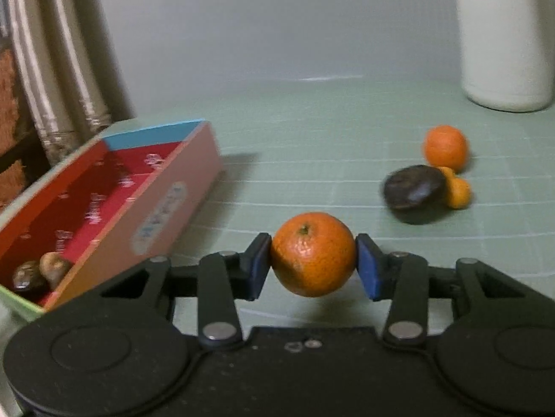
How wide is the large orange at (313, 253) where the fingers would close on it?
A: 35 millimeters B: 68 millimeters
A

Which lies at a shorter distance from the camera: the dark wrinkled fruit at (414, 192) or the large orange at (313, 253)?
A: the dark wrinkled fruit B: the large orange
B

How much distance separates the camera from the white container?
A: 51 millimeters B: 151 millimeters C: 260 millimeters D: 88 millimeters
C

